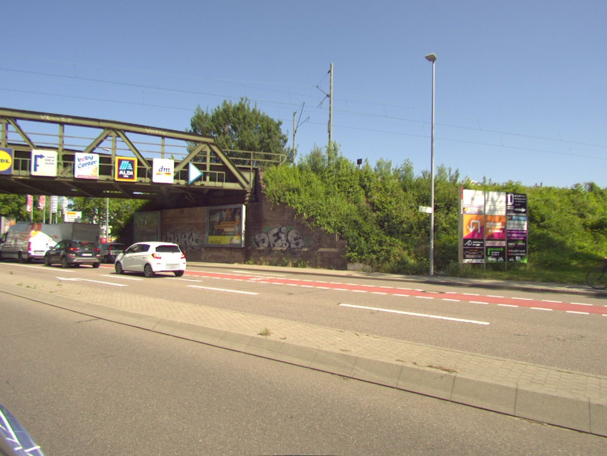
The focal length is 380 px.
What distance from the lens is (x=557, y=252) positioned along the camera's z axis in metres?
22.0

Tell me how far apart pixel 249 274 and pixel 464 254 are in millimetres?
10574

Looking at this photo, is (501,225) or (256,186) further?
(256,186)

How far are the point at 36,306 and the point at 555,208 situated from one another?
33.2m

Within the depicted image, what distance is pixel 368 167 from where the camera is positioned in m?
27.4

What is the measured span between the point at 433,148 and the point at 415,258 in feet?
17.5

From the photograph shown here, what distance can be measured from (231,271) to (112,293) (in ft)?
35.5

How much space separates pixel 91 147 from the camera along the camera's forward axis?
23389 millimetres

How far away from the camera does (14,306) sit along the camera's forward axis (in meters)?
8.21

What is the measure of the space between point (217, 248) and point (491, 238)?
695 inches

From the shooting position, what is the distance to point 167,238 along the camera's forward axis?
31.0m

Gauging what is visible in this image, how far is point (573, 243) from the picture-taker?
25132 millimetres

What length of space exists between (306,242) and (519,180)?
19.8 m

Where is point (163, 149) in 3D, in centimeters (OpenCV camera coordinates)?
(-917, -496, 2469)

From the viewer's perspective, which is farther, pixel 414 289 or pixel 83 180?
pixel 83 180

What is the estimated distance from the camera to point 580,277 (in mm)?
15540

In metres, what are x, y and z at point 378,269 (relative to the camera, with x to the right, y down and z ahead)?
(3.88, 2.08, 19.46)

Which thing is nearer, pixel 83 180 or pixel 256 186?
pixel 83 180

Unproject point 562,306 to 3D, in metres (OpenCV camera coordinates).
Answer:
(6.35, 1.87, 9.31)

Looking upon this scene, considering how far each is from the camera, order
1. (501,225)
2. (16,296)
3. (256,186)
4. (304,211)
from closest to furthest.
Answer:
(16,296), (501,225), (304,211), (256,186)

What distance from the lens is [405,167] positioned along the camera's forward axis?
28.0 m

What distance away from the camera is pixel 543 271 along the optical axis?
58.7 ft

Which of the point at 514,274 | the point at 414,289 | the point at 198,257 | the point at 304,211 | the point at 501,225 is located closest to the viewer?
the point at 414,289
